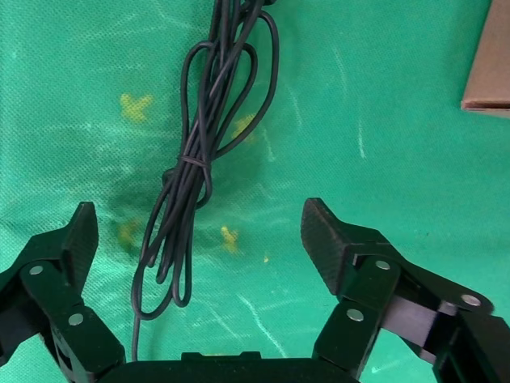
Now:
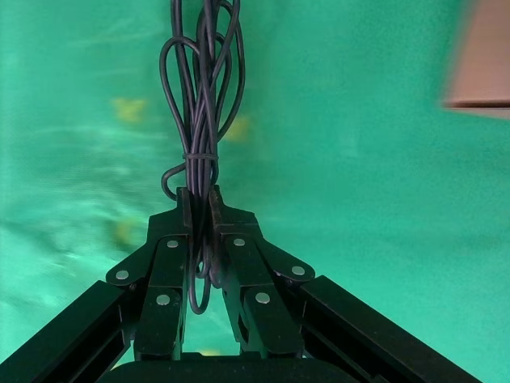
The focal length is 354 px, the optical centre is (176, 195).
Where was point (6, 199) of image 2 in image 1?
[8, 199]
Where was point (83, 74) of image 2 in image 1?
[88, 69]
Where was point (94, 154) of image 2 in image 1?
[97, 152]
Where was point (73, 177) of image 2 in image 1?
[75, 176]
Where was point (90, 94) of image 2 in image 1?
[95, 90]
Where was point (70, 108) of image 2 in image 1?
[74, 105]
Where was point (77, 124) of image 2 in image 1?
[81, 121]
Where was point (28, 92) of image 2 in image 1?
[31, 88]
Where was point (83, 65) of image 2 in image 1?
[88, 60]
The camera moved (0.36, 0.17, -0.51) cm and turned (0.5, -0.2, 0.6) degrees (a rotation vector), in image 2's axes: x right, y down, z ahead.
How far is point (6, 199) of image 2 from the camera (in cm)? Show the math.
Match in image 1: (8, 199)
Lens distortion: small
With the camera's turn undone = (8, 199) rotated by (-0.5, 0.2, -0.6) degrees = (10, 204)
Parallax in y = 204 - 199 = 5 px, too small to triangulate
Depth ≈ 18.0 cm
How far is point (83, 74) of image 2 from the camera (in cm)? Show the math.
Match in image 1: (88, 69)
Lens distortion: small
With the camera's turn undone = (88, 69) rotated by (-0.5, 0.2, -0.6) degrees = (88, 73)
Parallax in x = 88 - 83 = 5 px, too small to triangulate
Depth ≈ 17.2 cm
